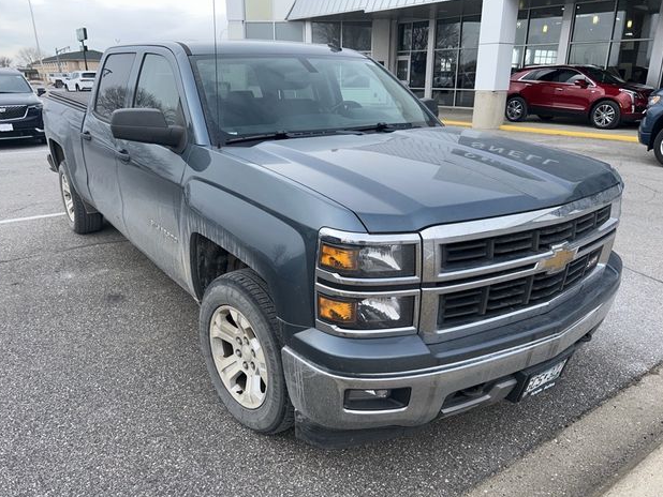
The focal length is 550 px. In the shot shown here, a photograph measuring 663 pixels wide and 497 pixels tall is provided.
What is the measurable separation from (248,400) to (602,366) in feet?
7.09

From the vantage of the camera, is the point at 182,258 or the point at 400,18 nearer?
the point at 182,258

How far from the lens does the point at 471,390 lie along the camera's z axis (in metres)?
2.24

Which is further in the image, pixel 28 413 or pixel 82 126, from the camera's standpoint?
pixel 82 126

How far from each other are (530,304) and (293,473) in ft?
4.20

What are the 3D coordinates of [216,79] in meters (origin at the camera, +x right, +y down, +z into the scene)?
(-0.65, -0.96, 3.10)

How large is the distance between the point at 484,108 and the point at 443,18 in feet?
30.7

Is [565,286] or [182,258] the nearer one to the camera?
[565,286]

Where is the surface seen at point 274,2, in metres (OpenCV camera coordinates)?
(-2.57, -11.01, 24.48)

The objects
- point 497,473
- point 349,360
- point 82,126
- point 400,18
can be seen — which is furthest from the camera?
point 400,18

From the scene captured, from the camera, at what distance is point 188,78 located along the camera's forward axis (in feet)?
10.1

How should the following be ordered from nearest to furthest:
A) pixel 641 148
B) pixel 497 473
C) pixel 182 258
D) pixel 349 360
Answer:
1. pixel 349 360
2. pixel 497 473
3. pixel 182 258
4. pixel 641 148

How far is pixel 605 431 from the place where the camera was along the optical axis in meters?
2.76

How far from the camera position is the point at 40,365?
3.29 metres

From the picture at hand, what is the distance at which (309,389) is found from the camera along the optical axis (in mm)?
2106

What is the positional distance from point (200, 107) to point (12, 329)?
7.02 feet

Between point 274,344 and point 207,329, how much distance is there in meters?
0.67

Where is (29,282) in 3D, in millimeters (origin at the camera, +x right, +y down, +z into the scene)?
(-2539, 284, 4572)

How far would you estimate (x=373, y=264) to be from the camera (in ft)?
6.47

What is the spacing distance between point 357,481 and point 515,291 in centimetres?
108

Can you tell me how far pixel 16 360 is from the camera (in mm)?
3352

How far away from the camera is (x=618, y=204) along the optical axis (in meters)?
2.82

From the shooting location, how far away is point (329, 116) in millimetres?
3378
